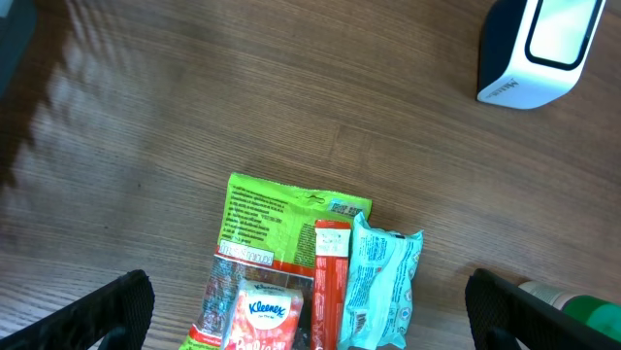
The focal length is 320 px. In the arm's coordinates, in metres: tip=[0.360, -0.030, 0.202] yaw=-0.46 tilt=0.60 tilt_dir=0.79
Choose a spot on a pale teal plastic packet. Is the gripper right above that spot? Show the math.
Pale teal plastic packet: at (384, 251)
Spot straight below the gripper: (263, 236)
Offset right in the image ~ 0.109 m
Offset up in the image ~ -0.013 m
Image right, in the arm's axes = (cos(yaw), sin(yaw)) = (cos(-0.46), sin(-0.46)) = (0.896, -0.444)
Image up, in the arm's axes = (-sin(yaw), cos(yaw)) = (0.444, 0.896)
Move = offset right * image right + offset up * image up = 0.109 * (0.896, -0.444) + (-0.013) * (0.444, 0.896) = (0.092, -0.060) m
Goal = tip + move = (0.360, -0.030) + (0.092, -0.060) = (0.452, -0.090) m
Length of the move = sqrt(0.092**2 + (-0.060)**2) = 0.110 m
Lined up (within 0.02 m)? 0.110 >= 0.02, so no
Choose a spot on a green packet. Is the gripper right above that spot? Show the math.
Green packet: at (273, 210)
Spot straight below the gripper: (263, 236)
Offset right in the image ~ 0.009 m
Offset up in the image ~ 0.023 m
Image right, in the arm's axes = (cos(yaw), sin(yaw)) = (cos(-0.46), sin(-0.46)) = (0.896, -0.444)
Image up, in the arm's axes = (-sin(yaw), cos(yaw)) = (0.444, 0.896)
Move = offset right * image right + offset up * image up = 0.009 * (0.896, -0.444) + 0.023 * (0.444, 0.896) = (0.018, 0.017) m
Goal = tip + move = (0.360, -0.030) + (0.018, 0.017) = (0.378, -0.013) m
Length of the move = sqrt(0.018**2 + 0.017**2) = 0.025 m
Lined up (within 0.02 m)? 0.025 >= 0.02, so no
